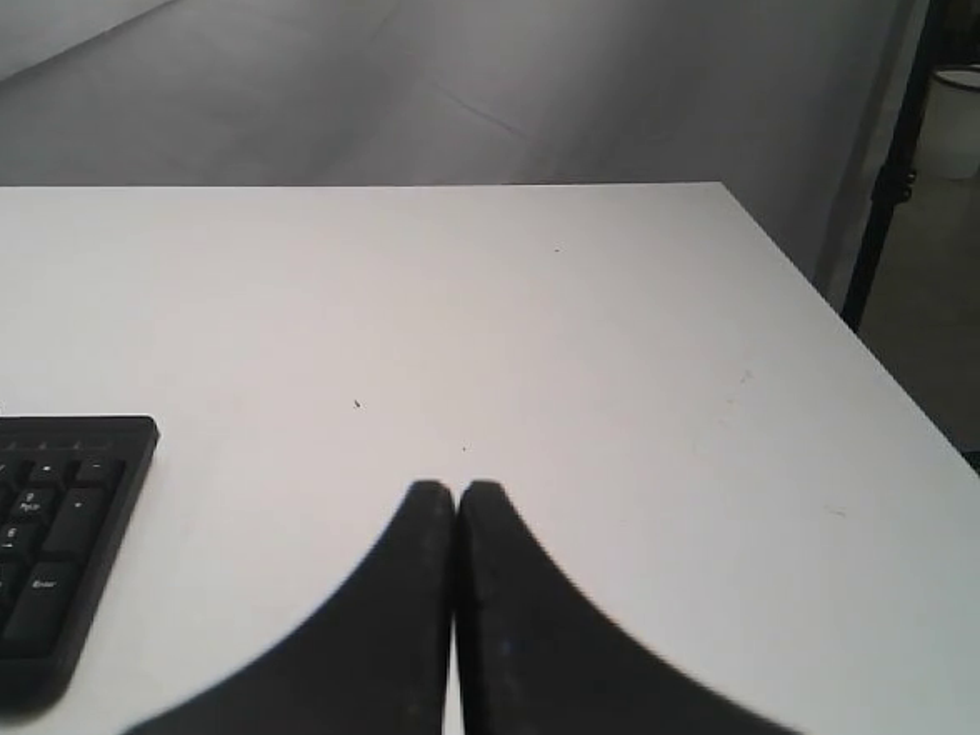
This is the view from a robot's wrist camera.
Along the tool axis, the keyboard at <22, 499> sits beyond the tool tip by 19.6 cm.
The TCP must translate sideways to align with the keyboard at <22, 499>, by 17.2 cm left.
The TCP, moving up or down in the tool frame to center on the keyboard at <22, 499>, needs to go 10.0 cm down.
